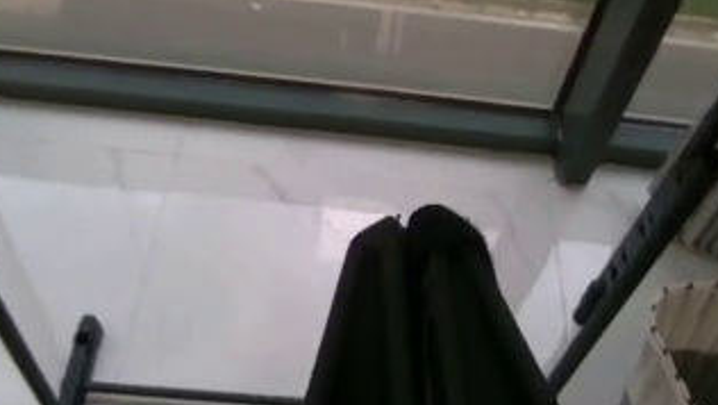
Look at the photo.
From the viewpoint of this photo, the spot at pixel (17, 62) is 1.6 m away.
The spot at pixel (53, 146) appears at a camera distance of 1.6 m.
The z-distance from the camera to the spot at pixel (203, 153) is 1.6 m.
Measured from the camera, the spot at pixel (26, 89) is 1.6 m away.
